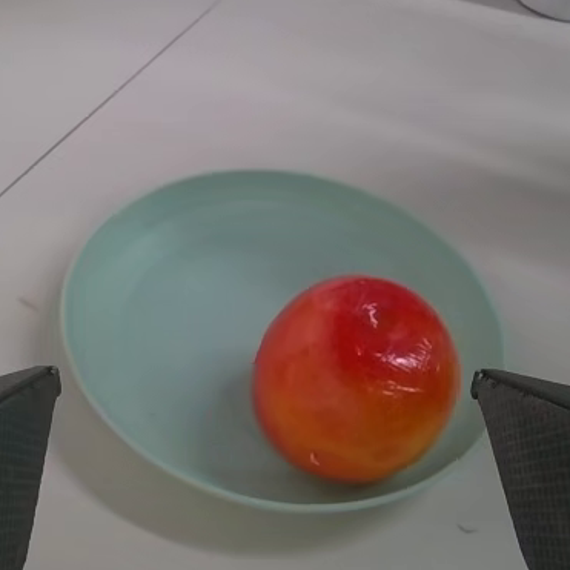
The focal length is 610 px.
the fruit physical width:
7.4 cm.
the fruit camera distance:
19.8 cm.
